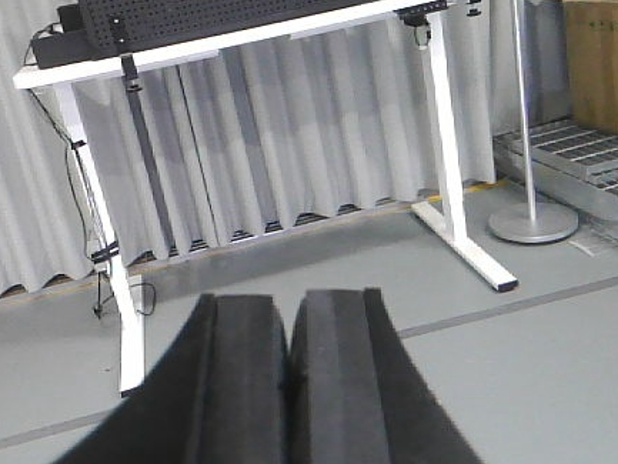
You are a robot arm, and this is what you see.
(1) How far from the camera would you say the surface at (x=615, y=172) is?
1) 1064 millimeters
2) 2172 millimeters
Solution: 2
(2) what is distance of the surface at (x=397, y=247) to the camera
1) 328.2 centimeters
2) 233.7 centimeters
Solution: 2
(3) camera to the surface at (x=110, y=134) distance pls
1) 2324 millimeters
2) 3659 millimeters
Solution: 1
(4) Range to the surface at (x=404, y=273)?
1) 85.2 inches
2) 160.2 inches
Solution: 1
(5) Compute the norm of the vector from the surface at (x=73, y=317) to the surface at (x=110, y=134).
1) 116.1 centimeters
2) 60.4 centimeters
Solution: 2
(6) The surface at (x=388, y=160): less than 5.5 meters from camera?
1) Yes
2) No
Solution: 1
